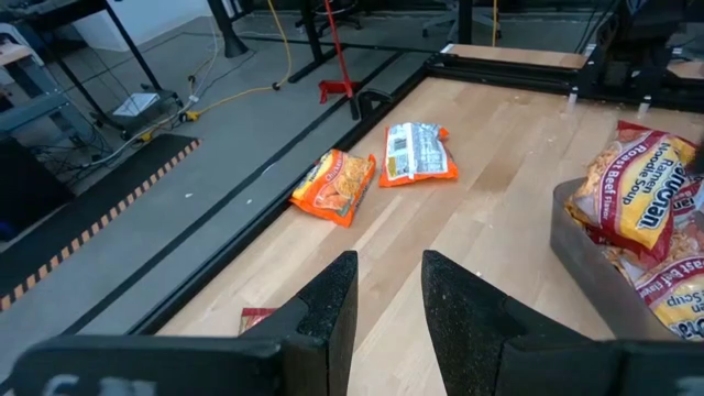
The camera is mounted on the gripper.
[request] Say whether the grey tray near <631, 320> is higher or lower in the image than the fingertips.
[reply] Lower.
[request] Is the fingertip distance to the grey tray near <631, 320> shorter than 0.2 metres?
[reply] Nope.
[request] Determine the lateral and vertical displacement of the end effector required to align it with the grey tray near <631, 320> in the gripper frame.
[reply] 0.240 metres to the right, 0.155 metres down.
